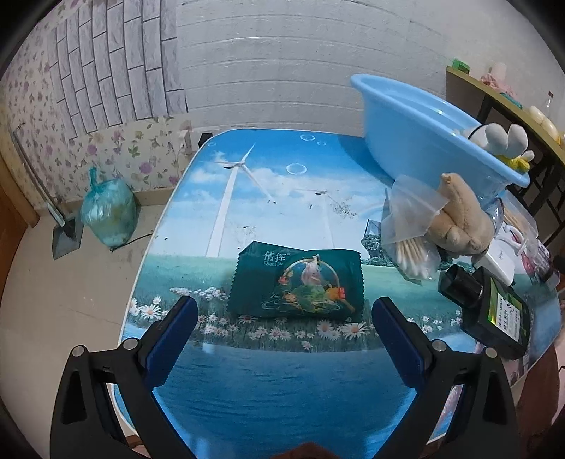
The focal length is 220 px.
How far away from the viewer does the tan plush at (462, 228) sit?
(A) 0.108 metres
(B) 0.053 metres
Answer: (A) 0.108 metres
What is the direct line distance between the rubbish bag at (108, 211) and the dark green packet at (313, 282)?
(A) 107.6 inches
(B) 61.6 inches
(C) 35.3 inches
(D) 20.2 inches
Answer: (C) 35.3 inches
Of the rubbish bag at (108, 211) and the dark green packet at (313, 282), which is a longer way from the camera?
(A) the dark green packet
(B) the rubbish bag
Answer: (B) the rubbish bag
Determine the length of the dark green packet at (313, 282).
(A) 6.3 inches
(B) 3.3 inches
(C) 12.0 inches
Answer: (B) 3.3 inches
